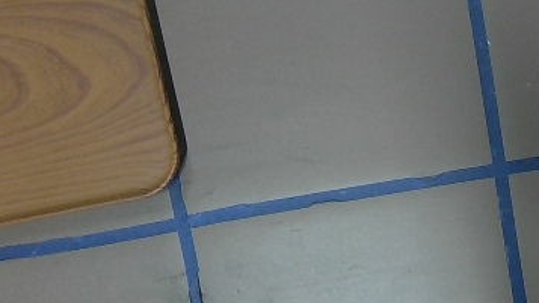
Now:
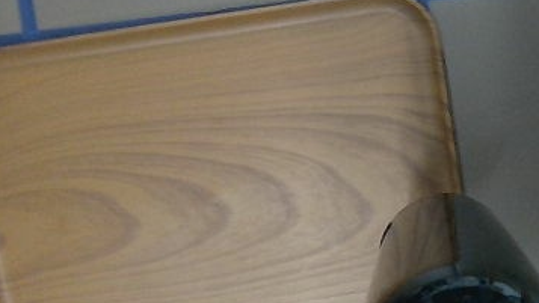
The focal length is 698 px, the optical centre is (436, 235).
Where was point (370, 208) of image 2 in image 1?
[88, 82]
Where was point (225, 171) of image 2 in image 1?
out of view
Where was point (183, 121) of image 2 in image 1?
out of view
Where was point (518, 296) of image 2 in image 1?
moved
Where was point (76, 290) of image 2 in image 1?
out of view
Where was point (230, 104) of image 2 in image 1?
out of view
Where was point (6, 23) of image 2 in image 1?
out of view
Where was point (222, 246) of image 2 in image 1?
out of view
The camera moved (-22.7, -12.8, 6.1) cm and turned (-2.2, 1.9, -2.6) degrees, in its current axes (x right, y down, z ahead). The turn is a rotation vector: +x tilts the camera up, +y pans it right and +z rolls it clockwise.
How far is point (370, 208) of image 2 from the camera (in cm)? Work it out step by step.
Same point in image 1: (88, 82)
Lens distortion: small
Corrected for the turn = (88, 82) rotated by (2.2, -1.9, 2.6) degrees = (63, 34)
Disparity in x = 63 − 370 = -307 px
Pixels from centre = 63 − 436 = -373 px
Depth = (focal length × move right − pixels from centre × move ahead) / disparity = (698 × (-22.7) − (-373) × 6.1) / (-307) = (-15844.6 − (-2275.3)) / (-307) = -13569.3 / (-307) = 44.2 cm
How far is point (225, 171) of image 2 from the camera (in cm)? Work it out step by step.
Same point in image 1: out of view, so can't triangulate
Depth ≈ 43.9 cm
